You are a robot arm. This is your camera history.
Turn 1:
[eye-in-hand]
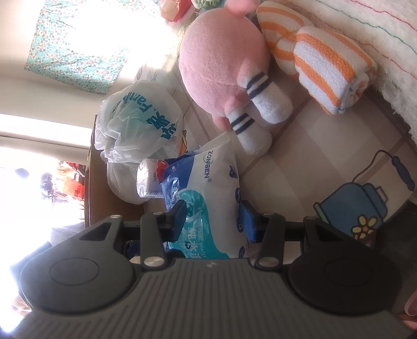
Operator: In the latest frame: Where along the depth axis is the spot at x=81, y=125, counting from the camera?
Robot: roughly 147.2cm
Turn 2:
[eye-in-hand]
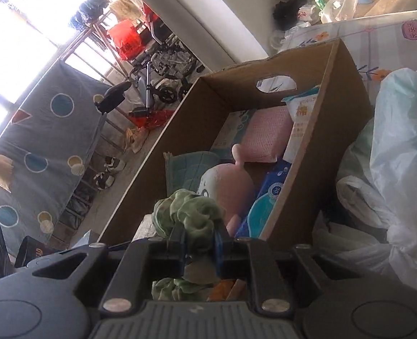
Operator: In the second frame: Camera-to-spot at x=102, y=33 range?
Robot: roughly 218.1cm
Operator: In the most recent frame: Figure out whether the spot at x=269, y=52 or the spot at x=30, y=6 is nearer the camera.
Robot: the spot at x=269, y=52
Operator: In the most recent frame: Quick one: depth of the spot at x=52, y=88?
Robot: roughly 202.2cm
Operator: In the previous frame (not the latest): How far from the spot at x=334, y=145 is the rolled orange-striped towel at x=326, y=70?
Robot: roughly 5.5cm
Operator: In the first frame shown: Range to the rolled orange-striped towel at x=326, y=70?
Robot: roughly 8.3cm
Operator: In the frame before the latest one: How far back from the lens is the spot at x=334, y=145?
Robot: roughly 11.5cm
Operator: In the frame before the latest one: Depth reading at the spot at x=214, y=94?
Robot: roughly 14.9cm
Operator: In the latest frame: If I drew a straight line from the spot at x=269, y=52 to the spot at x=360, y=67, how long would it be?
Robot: roughly 129.4cm
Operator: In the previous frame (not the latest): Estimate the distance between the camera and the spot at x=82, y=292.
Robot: roughly 3.6cm
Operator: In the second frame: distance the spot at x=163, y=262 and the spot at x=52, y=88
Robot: roughly 247.4cm
